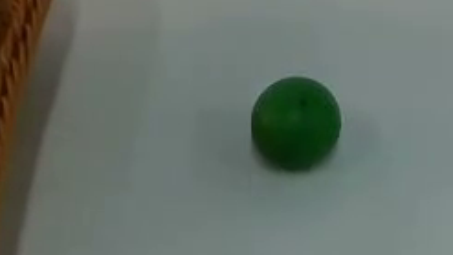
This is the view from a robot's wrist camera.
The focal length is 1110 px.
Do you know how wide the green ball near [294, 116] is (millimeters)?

42 mm

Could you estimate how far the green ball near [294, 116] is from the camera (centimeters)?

53.0 cm

